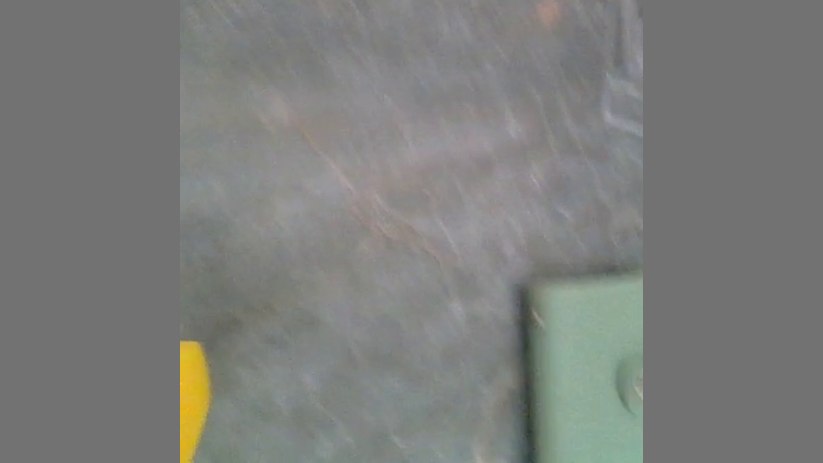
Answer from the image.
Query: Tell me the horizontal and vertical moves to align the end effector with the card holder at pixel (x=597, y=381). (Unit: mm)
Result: Move 81 mm to the right and 140 mm down to align with the card holder at pixel (x=597, y=381).
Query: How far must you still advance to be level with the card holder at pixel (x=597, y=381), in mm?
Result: 119 mm from the fingertips.
